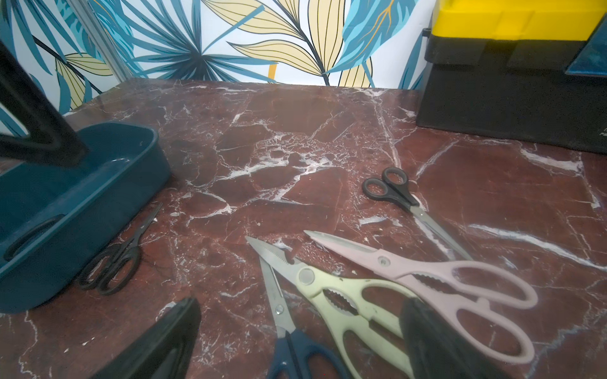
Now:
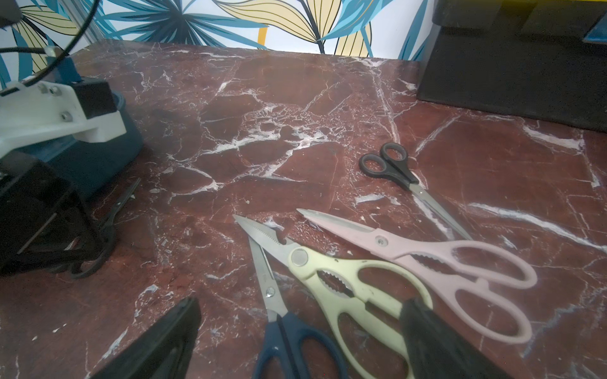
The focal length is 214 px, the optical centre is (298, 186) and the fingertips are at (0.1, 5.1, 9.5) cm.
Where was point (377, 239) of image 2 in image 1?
[380, 260]
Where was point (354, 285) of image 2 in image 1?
[358, 303]
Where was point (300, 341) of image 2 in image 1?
[307, 357]
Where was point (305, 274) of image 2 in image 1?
[312, 292]
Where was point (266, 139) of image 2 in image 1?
[275, 165]
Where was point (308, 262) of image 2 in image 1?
[314, 281]
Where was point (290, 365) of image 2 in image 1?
out of view
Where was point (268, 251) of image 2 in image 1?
[278, 270]
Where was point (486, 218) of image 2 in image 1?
[486, 239]
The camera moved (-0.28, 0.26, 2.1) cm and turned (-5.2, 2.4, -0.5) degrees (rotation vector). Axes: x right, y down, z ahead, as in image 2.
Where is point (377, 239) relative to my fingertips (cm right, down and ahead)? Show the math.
Match in image 1: (380, 260)
Lens distortion: small
With the camera's turn undone = (380, 260) rotated by (5.2, -2.4, 0.5) degrees = (367, 239)
Shift in x = 367 - 377 = -10 px
Pixels from centre = 367 - 298 = 69 px
Depth = (focal length * move right - pixels from centre * move ahead) / shift = (214 * (-0.28) - 69 * 2.1) / (-10) = (-59.92 - 144.9) / (-10) = -204.82 / (-10) = 20.5 cm
Right of the camera: about 7.7 cm
Down from the camera: about 4.8 cm
Offset = (right, down, depth) - fingertips = (7.7, 4.8, 20.5) - (0.1, 5.1, 9.5) = (7.6, -0.3, 11.0) cm
Is that point where the fingertips would close? no
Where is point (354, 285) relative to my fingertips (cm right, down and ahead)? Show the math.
Match in image 1: (358, 303)
Lens distortion: small
With the camera's turn undone = (358, 303) rotated by (5.2, -2.4, 0.5) degrees = (345, 278)
Shift in x = 345 - 354 = -9 px, too small to triangulate
Depth: about 18.2 cm
Right of the camera: about 4.8 cm
Down from the camera: about 7.9 cm
Offset = (right, down, depth) - fingertips = (4.8, 7.9, 18.2) - (0.1, 5.1, 9.5) = (4.7, 2.8, 8.7) cm
Is that point where the fingertips would close? no
